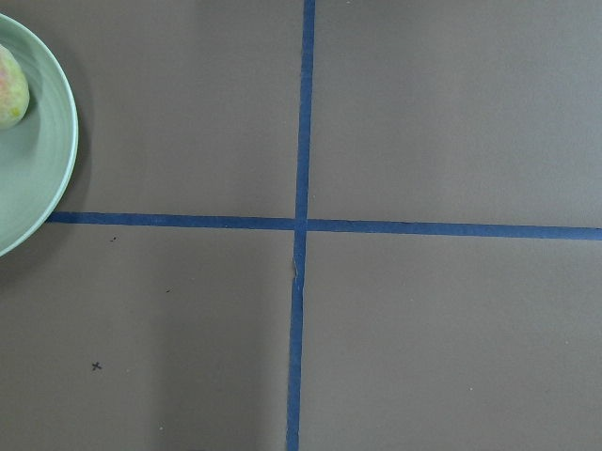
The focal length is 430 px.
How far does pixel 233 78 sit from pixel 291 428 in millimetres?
303

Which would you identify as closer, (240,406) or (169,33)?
(240,406)

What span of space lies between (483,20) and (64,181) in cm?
38.4

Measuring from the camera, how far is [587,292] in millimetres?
362

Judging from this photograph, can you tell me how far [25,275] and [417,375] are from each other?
1.124ft

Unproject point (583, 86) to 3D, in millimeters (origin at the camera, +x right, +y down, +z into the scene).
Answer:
(245, -120, 378)

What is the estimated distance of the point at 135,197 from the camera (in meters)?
0.377

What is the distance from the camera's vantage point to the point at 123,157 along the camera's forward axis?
380 millimetres

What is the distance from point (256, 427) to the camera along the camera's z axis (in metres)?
0.358

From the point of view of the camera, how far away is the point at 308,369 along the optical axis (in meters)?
0.362

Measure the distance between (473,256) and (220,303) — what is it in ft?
0.712

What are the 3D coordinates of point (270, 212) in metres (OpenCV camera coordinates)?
(-0.027, -0.010, 0.374)

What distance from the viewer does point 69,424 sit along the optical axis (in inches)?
14.25

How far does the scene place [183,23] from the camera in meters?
0.390

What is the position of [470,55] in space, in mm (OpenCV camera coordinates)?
(148, -148, 382)

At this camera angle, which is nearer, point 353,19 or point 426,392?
point 426,392

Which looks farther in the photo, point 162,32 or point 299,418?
point 162,32

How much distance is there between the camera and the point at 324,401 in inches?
14.13

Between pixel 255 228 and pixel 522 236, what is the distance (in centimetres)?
22.6

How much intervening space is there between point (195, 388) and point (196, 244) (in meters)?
0.120

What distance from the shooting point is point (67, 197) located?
37.8cm
